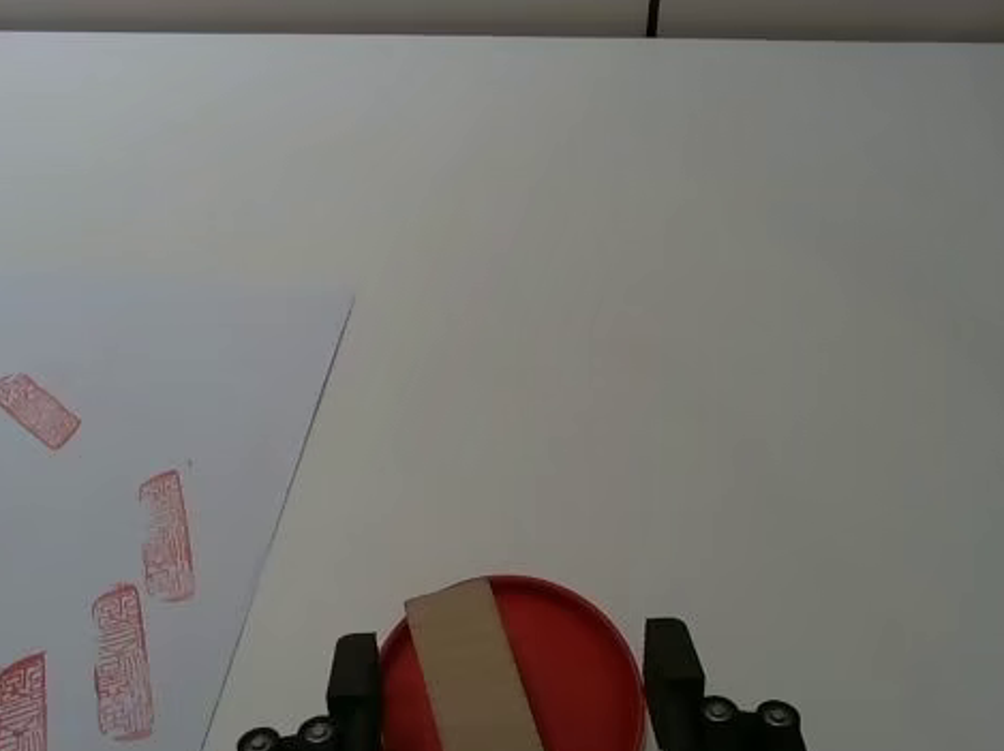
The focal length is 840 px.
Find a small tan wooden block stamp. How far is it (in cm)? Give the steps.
Position in the image: (476, 704)
Edges: (435, 723), (526, 699)
Size in the image = √((526 - 435)² + (723 - 699)²) = 94 px
Physical size ≈ 1.9 cm
Distance from the camera = focal length · physical size / size in the image = 840 · 1.9 / 94 = 17.0 cm
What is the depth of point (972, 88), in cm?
35.7
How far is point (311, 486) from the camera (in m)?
0.241
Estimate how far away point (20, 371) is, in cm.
26.7
